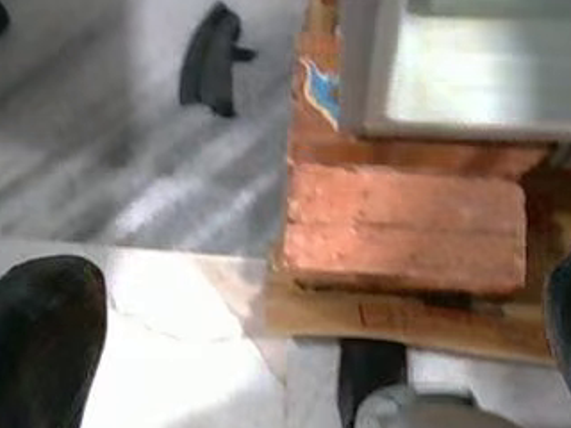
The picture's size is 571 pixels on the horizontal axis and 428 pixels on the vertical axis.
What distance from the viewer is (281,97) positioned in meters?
0.76

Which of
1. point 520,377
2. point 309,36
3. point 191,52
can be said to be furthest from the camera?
point 191,52

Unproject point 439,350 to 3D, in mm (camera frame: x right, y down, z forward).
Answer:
(144, 130, 673)

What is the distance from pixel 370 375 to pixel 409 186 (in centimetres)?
19.0

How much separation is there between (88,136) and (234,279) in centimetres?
22.0

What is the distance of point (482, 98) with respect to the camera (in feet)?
1.58

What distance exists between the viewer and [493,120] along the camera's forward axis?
0.48 meters

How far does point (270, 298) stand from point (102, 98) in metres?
0.28

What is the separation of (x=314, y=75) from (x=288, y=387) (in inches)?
11.95

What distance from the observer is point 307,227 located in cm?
58.7

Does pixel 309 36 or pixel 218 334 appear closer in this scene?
pixel 309 36

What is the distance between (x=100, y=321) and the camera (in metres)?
0.10

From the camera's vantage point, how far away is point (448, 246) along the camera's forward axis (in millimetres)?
574

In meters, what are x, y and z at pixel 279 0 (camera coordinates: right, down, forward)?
(-0.008, -0.225, 0.781)

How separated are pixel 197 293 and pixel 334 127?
0.26 meters

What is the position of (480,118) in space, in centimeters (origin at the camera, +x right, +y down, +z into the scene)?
(12.8, -6.2, 47.9)

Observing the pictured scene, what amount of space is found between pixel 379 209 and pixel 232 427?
257 millimetres

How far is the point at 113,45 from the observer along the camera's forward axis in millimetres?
789

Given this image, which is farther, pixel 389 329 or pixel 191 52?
pixel 191 52

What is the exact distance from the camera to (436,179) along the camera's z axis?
0.58 metres

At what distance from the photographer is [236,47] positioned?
770 millimetres

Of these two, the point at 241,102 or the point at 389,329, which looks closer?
the point at 389,329

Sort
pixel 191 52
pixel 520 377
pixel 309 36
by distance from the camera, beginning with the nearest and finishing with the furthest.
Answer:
1. pixel 309 36
2. pixel 520 377
3. pixel 191 52
